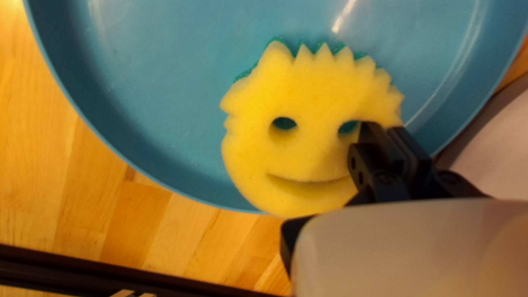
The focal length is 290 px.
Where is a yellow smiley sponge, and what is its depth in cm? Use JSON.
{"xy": [297, 105], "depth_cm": 14.2}
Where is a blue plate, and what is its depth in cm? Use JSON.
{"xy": [147, 58], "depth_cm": 16.4}
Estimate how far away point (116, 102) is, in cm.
17.1
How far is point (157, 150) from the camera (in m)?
0.186
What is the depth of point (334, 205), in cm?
16.8
